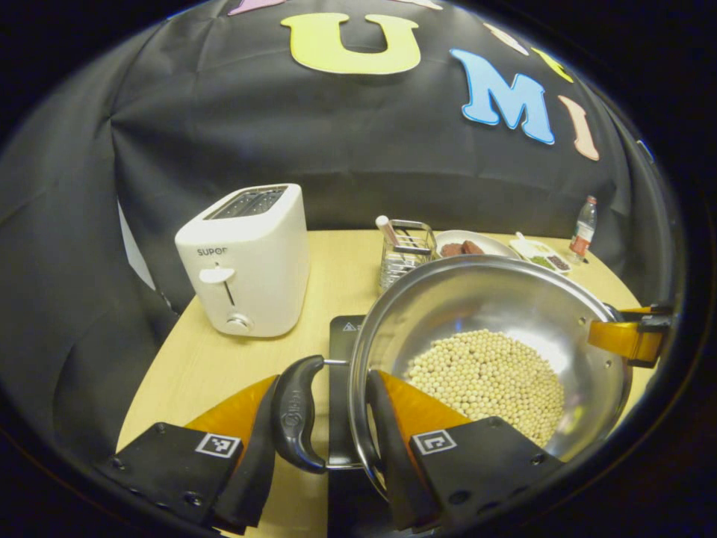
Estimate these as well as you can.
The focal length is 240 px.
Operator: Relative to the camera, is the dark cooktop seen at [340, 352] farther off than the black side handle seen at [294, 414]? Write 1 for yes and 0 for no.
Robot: 1
